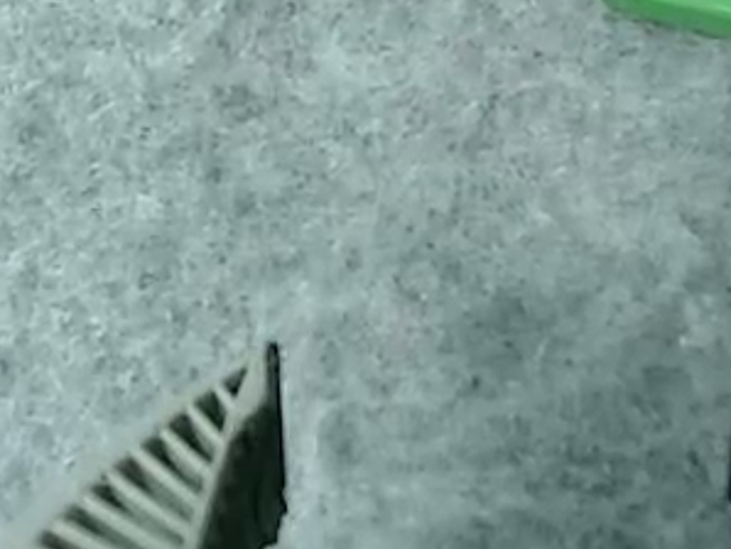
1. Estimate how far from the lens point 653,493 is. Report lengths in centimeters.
14.8 centimeters
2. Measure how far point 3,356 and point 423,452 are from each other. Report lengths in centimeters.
7.5 centimeters
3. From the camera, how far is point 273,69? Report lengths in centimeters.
18.5 centimeters
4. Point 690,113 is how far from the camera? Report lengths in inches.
6.3 inches
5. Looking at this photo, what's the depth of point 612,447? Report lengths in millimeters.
151 millimeters
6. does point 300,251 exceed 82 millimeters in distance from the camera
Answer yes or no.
yes
